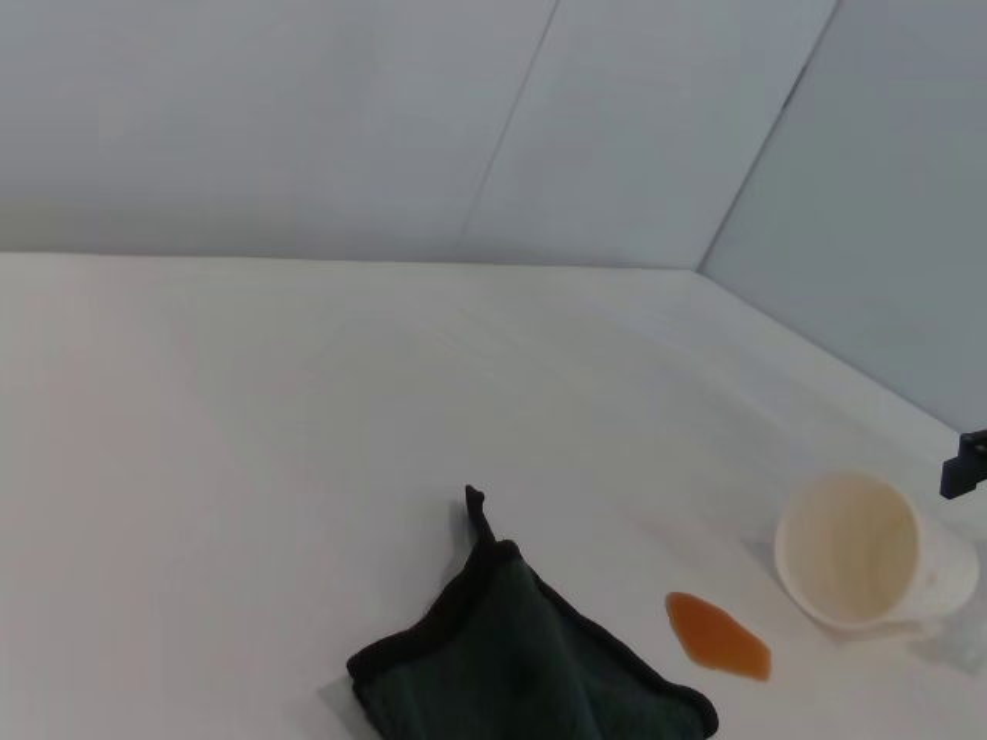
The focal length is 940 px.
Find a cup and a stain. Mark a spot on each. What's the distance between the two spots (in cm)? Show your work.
Cup: pixel (864, 552), depth ≈ 43.9 cm
Stain: pixel (717, 635), depth ≈ 39.4 cm
Difference in the image plane ≈ 8.3 cm
Depth difference = 43.9 - 39.4 = 4.5 cm
Total distance = √(difference in the image plane² + depth difference²) = √(8.3² + 4.5²) = 9.4 cm
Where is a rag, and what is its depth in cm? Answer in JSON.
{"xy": [517, 665], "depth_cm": 30.0}
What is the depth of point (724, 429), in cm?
60.9
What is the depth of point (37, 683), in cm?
23.9
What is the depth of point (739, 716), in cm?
35.2
